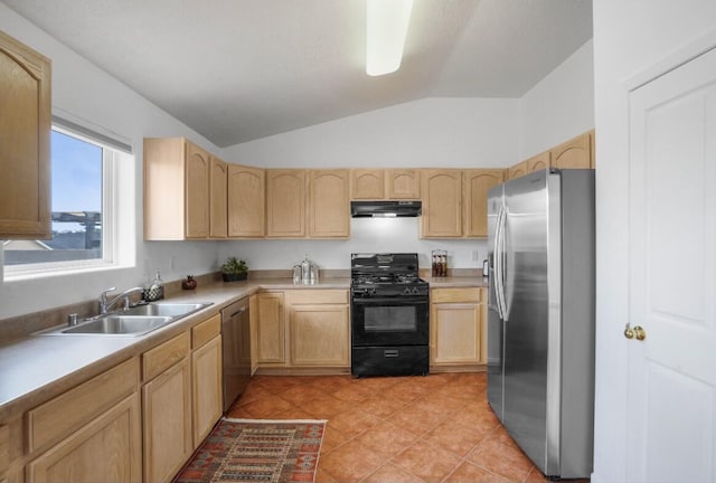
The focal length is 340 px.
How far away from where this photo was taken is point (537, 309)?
192 cm

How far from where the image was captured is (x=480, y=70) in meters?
3.25

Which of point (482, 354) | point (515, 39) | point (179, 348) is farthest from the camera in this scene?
point (482, 354)

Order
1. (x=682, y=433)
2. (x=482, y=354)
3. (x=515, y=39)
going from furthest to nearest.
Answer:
(x=482, y=354) > (x=515, y=39) > (x=682, y=433)

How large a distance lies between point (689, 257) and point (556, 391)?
3.07 ft

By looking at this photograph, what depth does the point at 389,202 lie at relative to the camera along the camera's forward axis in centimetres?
354

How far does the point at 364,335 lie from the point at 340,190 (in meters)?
1.51

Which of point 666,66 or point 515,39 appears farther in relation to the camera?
point 515,39

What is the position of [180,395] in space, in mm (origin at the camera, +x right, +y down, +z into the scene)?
(-963, 835, 1836)

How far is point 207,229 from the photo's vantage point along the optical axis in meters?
2.88

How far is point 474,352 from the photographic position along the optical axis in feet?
10.9

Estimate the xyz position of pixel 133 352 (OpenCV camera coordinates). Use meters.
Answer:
(-0.95, 0.47, 1.44)

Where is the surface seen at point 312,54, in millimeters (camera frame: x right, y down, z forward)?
(-316, -1309, 2361)

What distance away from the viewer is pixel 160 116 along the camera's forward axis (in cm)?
273

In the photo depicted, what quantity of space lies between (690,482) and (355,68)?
3.00 metres

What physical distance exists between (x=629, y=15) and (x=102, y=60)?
282 centimetres

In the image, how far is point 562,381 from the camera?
1.82m

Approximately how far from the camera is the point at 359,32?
2193 millimetres

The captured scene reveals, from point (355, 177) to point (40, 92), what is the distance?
8.54 ft

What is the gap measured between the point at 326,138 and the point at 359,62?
1348 mm

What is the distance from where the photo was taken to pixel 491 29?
254 cm

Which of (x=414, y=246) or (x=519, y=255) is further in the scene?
(x=414, y=246)

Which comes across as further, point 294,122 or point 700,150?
point 294,122
